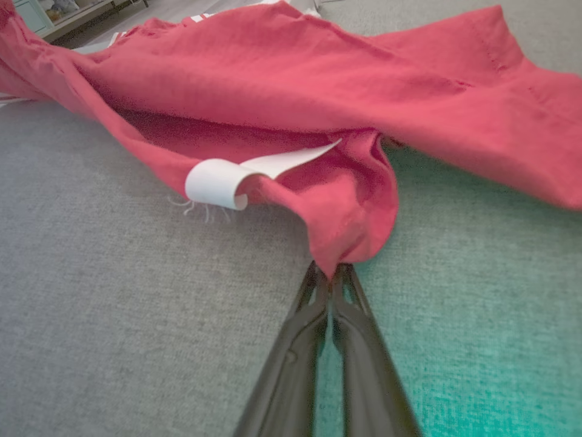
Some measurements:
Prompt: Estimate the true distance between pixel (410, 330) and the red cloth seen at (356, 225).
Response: About 3.7 cm.

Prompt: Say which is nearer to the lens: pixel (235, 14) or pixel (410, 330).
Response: Pixel (410, 330) is nearer the lens.

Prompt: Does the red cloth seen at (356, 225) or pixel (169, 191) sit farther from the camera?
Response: Farther: pixel (169, 191)

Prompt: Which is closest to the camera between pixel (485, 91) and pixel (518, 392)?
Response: Pixel (518, 392), by the look of it.

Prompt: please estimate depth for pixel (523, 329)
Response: Roughly 7.6 cm.

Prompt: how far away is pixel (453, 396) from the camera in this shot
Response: Looks like 7.2 cm.

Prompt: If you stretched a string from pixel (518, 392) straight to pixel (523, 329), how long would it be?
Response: The distance is about 1.8 cm.

